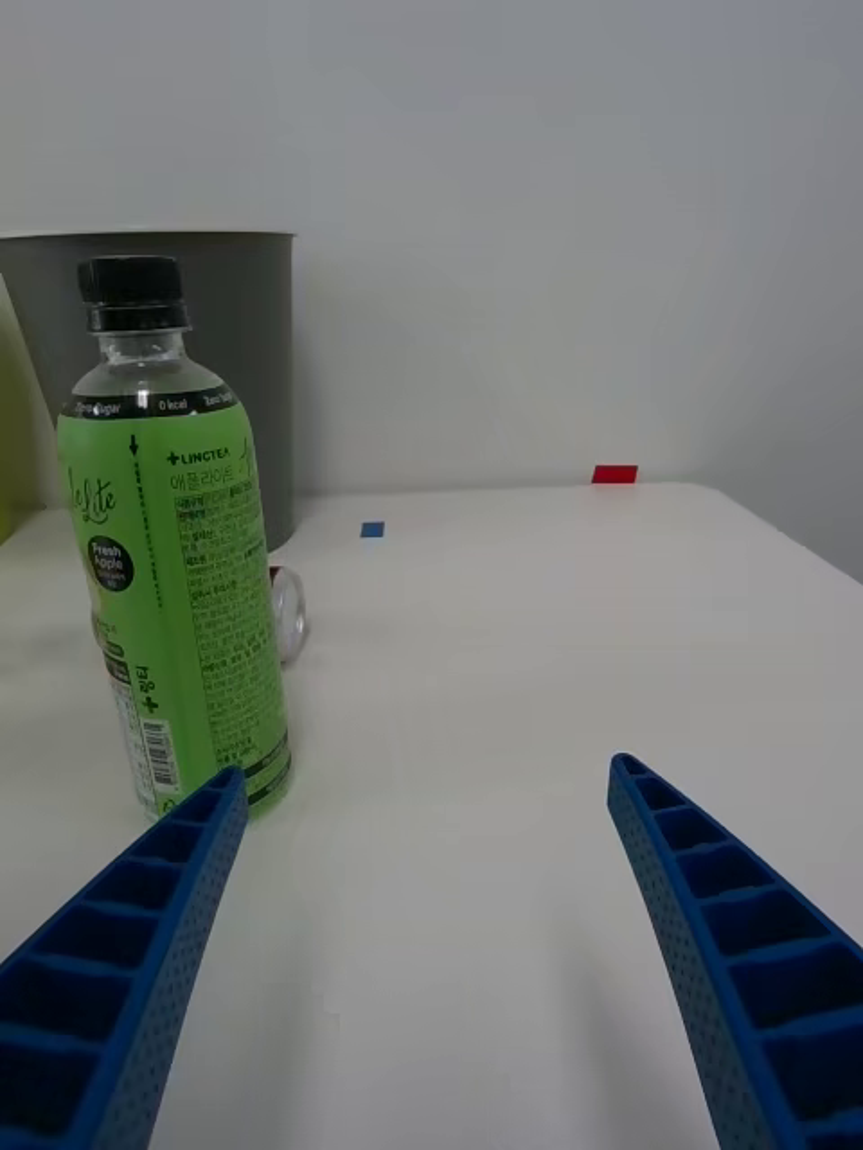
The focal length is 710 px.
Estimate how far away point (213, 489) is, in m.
0.225
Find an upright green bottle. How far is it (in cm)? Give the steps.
Position in the image: (169, 593)
Opposite edges: (79, 551), (262, 514)
Size in pixels = √((262 − 79)² + (551 − 514)²) = 187 px
Physical size ≈ 6.1 cm
Distance = focal length × physical size ÷ size in pixels = 710 × 6.1 ÷ 187 = 23.2 cm
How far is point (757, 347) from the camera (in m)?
0.658
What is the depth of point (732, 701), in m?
0.355
